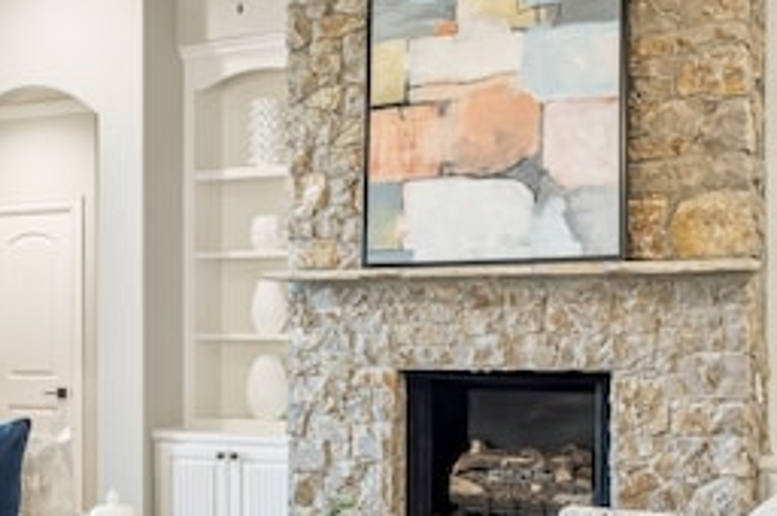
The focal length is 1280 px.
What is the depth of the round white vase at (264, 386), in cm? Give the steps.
Endpoints: (266, 353), (268, 420)
Actual size ≈ 32.1 cm
Size in pixels = sqrt((268 - 266)^2 + (420 - 353)^2) = 67 px
Distance = focal length * actual size / size in pixels = 1280 * 32.1 / 67 = 613.3 cm
